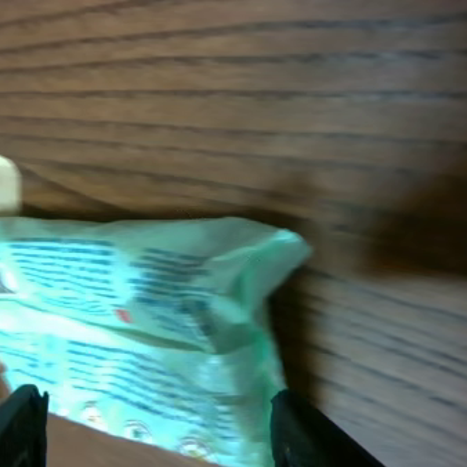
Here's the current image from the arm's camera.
- Give the along-axis distance from the fingertip plane to the mint-green wipes packet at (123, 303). Give it in metres. No need to be exact. Format: JSON
- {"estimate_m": 0.04}
- Tell me if the mint-green wipes packet is further right than the fingers. Format: JSON
- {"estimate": false}
